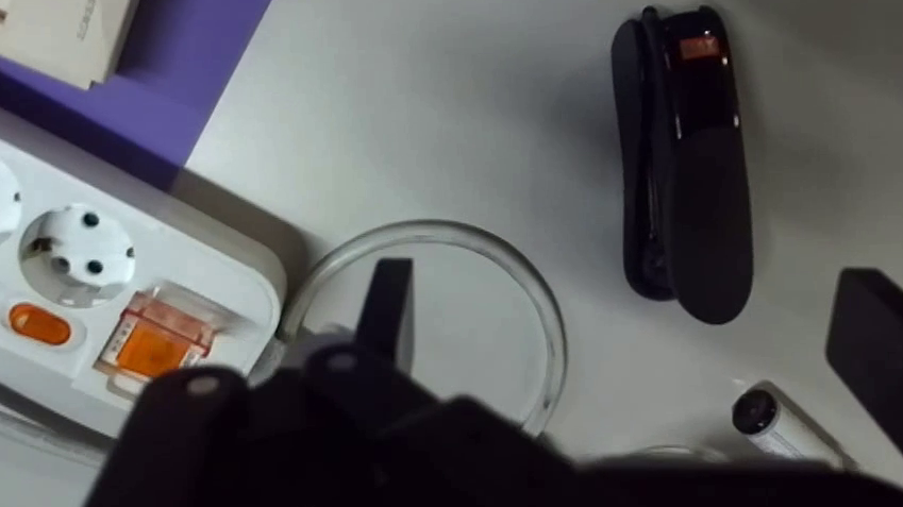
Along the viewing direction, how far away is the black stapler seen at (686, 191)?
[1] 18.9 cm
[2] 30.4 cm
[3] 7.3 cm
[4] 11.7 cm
[2] 30.4 cm
